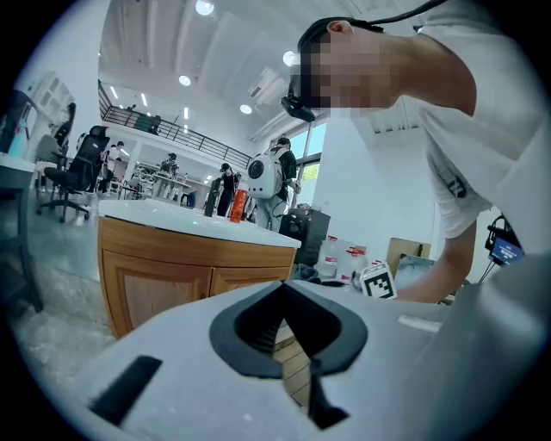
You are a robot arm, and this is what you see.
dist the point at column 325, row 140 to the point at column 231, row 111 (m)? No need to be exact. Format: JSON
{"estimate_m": 5.3}

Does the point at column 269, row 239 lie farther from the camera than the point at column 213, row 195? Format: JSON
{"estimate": false}

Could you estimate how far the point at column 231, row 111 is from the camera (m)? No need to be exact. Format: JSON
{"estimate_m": 5.2}

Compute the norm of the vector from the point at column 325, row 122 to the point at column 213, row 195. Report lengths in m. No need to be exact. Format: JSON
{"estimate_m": 4.7}

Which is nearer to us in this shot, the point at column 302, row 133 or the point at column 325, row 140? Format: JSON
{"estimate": "point at column 325, row 140"}

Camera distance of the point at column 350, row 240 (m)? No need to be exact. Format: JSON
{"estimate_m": 2.2}

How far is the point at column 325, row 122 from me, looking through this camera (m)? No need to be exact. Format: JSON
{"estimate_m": 3.6}

